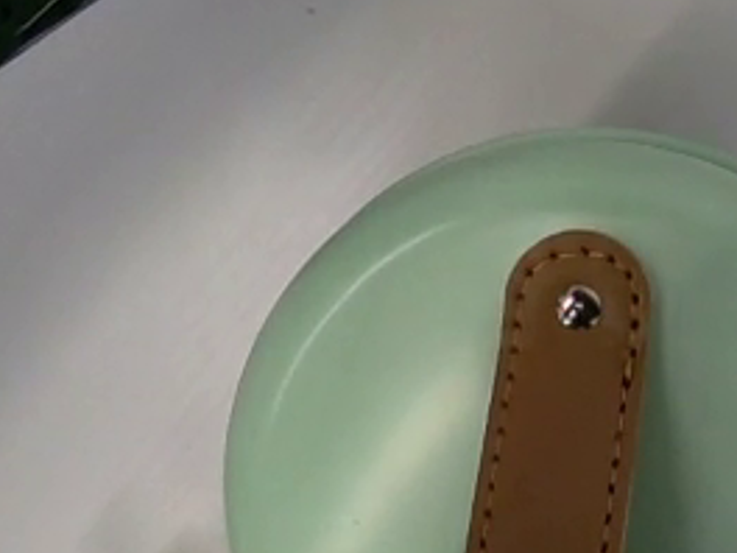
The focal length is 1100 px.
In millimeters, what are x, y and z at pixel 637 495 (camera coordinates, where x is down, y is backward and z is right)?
(29, -140, 35)

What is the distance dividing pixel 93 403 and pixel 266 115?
10.7cm

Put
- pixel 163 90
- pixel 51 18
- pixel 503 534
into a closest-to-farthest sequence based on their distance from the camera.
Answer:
pixel 503 534 < pixel 51 18 < pixel 163 90

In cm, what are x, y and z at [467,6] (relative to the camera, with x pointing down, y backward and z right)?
(-7.7, -32.8, 3.0)

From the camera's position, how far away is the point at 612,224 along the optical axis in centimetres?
13.6

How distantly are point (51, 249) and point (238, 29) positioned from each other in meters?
0.091

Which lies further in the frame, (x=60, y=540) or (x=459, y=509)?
(x=60, y=540)

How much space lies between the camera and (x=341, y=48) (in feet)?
1.111

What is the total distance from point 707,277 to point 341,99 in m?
0.217

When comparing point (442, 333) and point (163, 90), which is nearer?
point (442, 333)

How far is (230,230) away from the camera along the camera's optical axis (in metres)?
0.350

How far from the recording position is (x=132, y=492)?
36.3 cm

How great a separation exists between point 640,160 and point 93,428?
0.875 feet

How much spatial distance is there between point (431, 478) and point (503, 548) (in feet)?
0.057

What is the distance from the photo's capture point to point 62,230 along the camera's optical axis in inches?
14.35

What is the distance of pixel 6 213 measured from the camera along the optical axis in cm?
36.9

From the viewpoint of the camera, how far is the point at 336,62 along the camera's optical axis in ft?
1.113

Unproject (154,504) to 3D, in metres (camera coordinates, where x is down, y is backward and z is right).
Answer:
(0.073, -0.361, -0.068)

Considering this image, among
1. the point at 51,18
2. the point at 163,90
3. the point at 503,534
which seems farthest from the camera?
the point at 163,90

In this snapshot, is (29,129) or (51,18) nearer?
(51,18)

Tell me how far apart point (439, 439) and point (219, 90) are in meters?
0.223

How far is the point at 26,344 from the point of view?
1.213ft

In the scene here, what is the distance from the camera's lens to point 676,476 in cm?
13.8
